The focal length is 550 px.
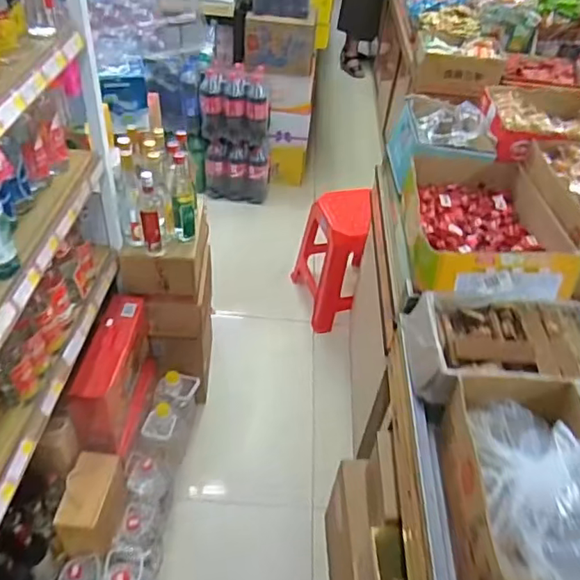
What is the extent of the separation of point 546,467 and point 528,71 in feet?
6.367

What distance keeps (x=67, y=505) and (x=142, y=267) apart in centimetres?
63.2

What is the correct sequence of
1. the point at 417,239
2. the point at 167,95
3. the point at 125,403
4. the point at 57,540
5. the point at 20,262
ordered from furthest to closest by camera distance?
the point at 167,95 > the point at 125,403 > the point at 57,540 > the point at 417,239 > the point at 20,262

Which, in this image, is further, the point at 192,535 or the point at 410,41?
the point at 410,41

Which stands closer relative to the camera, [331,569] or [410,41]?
[331,569]

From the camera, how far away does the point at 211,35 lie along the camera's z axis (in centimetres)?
232.9

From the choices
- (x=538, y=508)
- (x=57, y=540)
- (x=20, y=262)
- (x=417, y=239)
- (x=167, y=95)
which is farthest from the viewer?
(x=167, y=95)

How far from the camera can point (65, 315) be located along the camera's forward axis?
1270 mm

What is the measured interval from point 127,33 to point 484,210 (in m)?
0.955

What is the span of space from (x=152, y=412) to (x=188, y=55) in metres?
1.529

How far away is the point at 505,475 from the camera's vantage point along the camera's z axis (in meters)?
0.915

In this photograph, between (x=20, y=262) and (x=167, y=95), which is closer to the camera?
(x=20, y=262)

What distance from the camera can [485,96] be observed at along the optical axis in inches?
56.87

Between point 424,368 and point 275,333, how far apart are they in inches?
46.92

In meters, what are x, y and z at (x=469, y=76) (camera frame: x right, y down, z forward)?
(0.714, -0.850, 2.202)

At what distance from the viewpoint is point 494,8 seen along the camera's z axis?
7.296 ft

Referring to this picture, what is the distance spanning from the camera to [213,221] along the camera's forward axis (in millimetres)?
2700

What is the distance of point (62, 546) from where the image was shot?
1.354 metres

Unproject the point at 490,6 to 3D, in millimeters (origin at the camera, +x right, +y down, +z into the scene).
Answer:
(802, -1133, 2209)

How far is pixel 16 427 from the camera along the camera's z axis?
1111mm

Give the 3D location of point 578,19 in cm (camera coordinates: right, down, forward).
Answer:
(115.5, -108.2, 221.2)

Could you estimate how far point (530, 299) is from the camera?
1.142 metres

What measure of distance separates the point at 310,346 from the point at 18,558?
4.318ft
